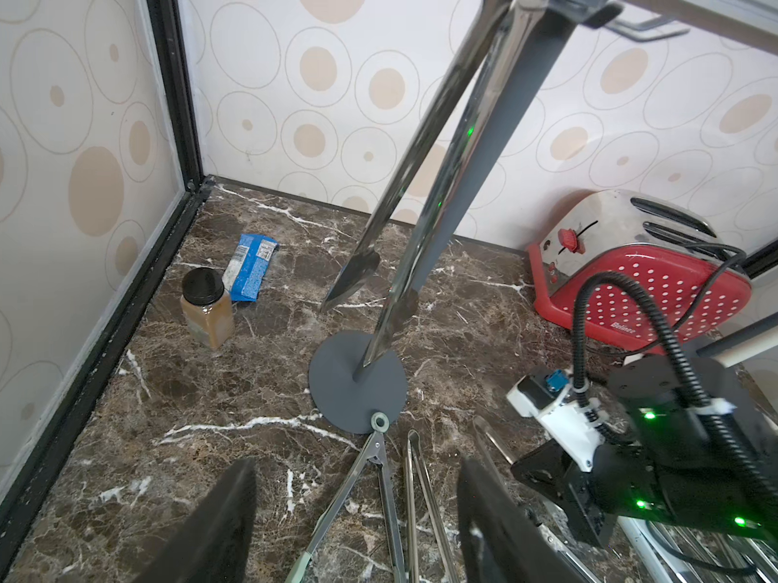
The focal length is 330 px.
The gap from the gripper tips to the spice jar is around 31.0 cm.
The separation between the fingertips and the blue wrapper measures 44.1 cm.
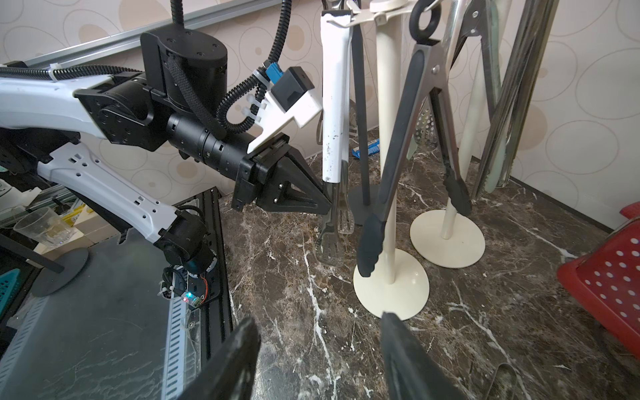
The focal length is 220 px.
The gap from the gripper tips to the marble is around 41.8 cm.
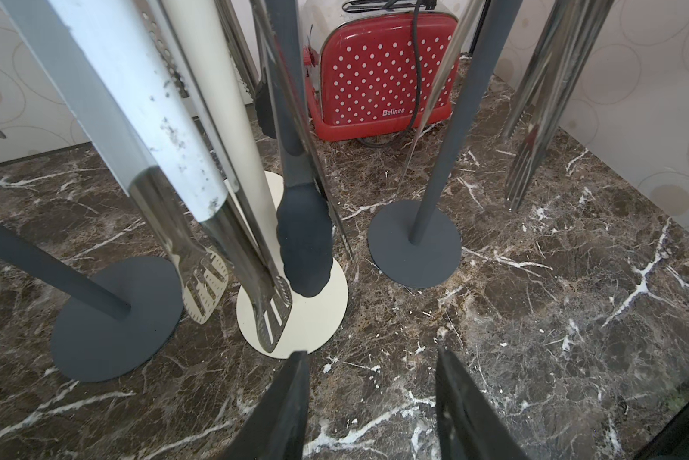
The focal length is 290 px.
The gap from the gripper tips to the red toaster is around 42.7 cm.
